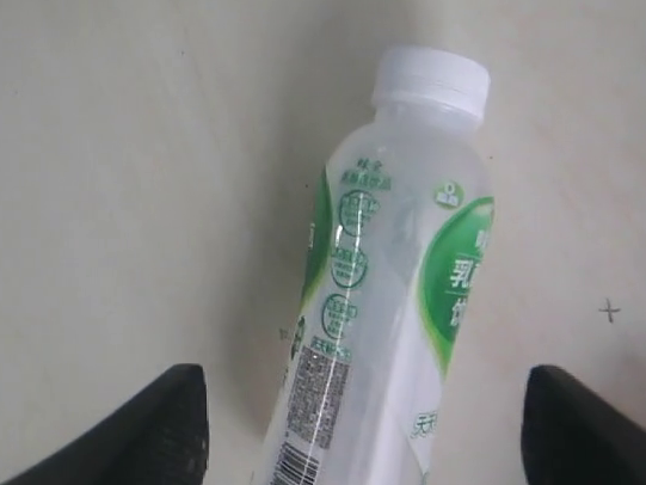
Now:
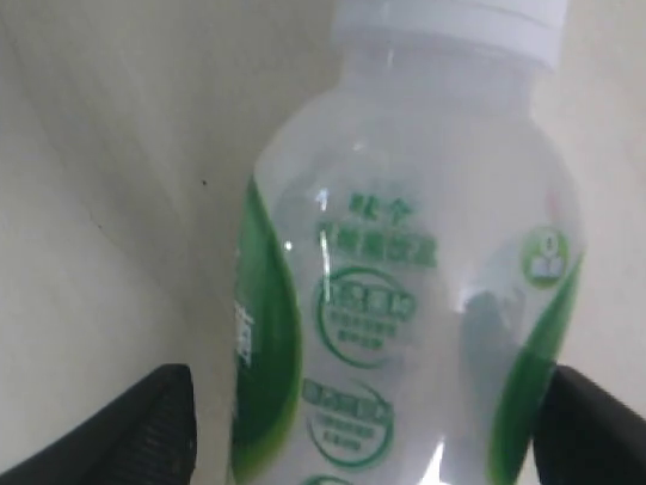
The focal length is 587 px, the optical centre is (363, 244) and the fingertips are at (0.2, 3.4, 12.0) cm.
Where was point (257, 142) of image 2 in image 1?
[329, 150]
